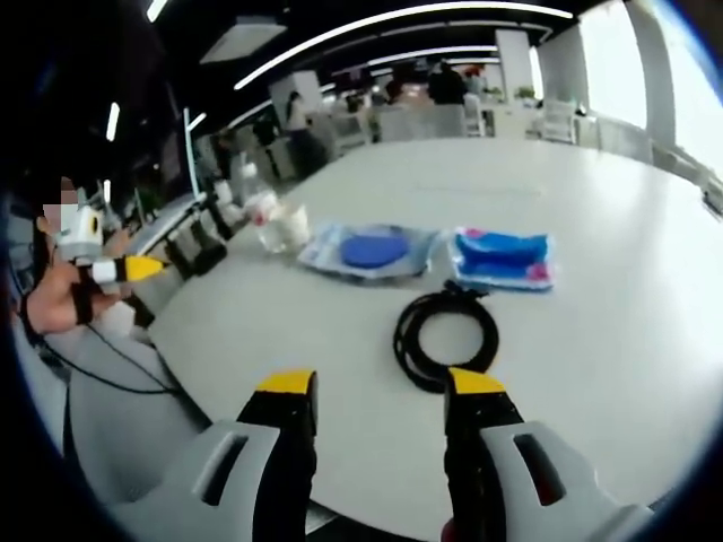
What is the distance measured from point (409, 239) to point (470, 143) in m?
0.705

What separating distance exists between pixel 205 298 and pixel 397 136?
1102mm

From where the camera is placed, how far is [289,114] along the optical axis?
295.5 cm

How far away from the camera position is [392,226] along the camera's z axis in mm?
390

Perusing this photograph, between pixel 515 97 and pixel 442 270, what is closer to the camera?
pixel 442 270

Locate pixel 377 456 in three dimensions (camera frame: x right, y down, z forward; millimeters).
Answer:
(5, 154, 147)

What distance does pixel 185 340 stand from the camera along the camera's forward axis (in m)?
0.300

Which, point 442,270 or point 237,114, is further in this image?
point 237,114

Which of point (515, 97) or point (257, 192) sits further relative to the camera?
point (515, 97)

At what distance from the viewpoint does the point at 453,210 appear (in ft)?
1.343

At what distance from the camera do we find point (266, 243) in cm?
43.0

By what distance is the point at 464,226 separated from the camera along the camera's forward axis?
363 mm

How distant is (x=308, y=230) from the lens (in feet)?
1.308

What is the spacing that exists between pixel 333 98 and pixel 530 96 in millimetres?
2975

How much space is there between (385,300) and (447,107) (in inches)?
42.74

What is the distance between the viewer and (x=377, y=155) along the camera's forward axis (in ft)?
2.888

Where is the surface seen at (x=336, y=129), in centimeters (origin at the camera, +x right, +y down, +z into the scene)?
(-44.4, -169.6, 262.5)

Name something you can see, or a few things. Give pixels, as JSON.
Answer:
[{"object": "black cable coil", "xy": [446, 337]}]
